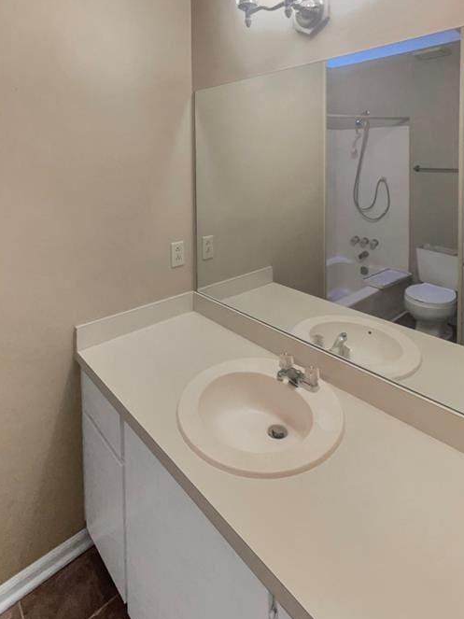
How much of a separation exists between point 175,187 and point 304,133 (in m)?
0.55

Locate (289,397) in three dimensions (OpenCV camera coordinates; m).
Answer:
(0.17, 0.26, 1.18)

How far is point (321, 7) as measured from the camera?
1151mm

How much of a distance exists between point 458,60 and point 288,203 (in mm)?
624

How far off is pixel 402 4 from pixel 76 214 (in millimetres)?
1061

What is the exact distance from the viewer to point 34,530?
55.7 inches

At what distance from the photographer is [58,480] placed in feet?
4.77

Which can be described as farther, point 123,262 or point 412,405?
point 123,262

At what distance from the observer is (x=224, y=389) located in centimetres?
124

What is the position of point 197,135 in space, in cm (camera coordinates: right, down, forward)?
(-14, -70, 165)

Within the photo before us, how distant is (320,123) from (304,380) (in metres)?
0.78

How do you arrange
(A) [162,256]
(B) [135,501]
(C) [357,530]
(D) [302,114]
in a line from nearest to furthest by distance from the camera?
(C) [357,530], (B) [135,501], (D) [302,114], (A) [162,256]

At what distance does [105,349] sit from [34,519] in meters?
0.66

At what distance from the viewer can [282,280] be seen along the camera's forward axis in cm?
148

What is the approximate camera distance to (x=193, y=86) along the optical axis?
162 cm

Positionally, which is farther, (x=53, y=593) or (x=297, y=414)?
(x=53, y=593)

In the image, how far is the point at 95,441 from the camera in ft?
4.45

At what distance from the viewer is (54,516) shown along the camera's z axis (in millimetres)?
1468

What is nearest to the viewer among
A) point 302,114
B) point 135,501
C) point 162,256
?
point 135,501

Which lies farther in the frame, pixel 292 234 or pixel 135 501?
pixel 292 234

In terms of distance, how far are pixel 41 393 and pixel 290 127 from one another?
123 centimetres

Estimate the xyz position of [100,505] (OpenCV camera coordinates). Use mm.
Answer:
(-458, 683, 1372)

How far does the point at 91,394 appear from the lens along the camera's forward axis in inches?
53.2
